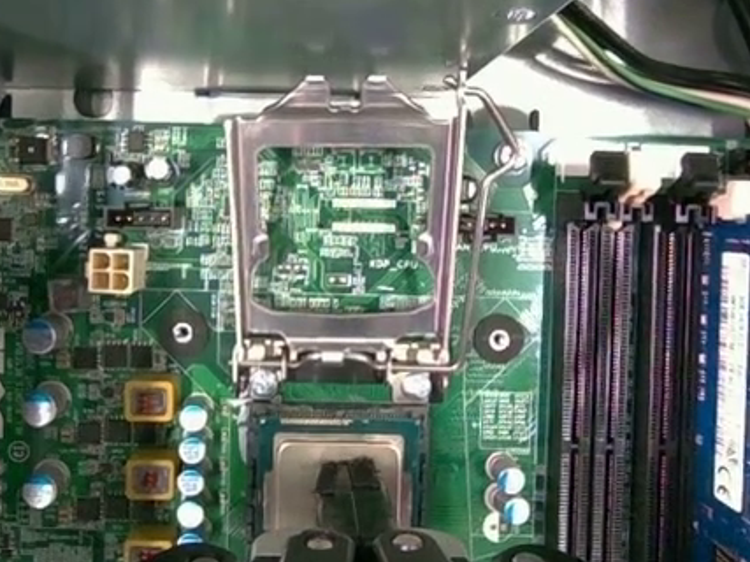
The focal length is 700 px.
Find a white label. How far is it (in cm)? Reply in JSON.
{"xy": [735, 264], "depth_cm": 14.6}
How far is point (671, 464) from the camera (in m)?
0.160
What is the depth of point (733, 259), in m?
0.147
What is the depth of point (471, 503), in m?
0.167
